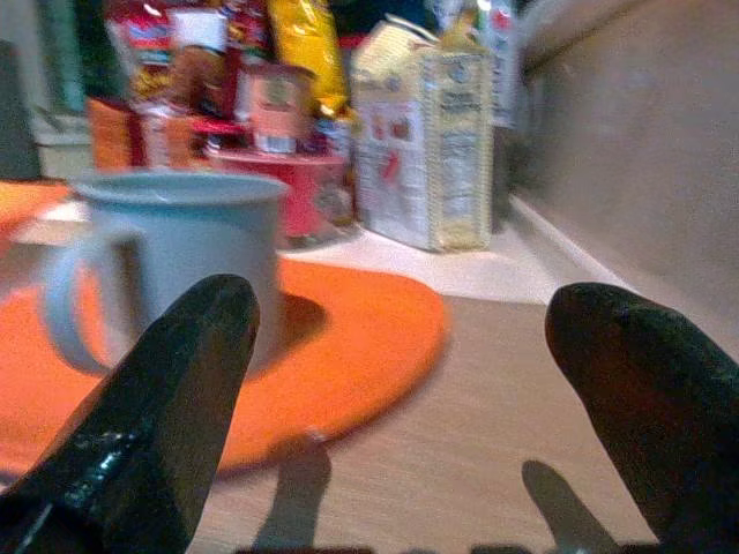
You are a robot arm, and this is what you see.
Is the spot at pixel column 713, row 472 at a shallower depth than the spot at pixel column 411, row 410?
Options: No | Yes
Yes

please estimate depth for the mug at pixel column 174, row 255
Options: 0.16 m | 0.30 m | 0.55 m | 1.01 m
0.16 m

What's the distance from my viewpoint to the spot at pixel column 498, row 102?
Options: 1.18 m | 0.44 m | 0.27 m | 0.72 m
0.44 m

